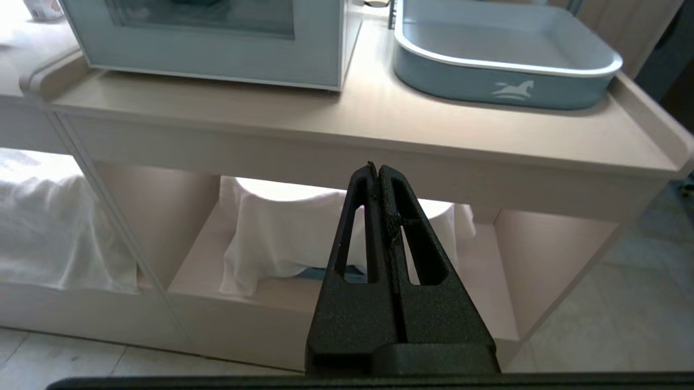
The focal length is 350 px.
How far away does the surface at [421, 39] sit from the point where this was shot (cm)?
68.5 cm
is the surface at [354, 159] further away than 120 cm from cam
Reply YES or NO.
NO
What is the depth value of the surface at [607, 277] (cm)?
139.5 cm
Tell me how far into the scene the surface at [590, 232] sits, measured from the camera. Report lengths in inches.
23.5 in
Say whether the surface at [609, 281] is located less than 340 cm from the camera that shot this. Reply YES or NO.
YES
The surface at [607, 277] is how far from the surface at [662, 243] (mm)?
365 mm
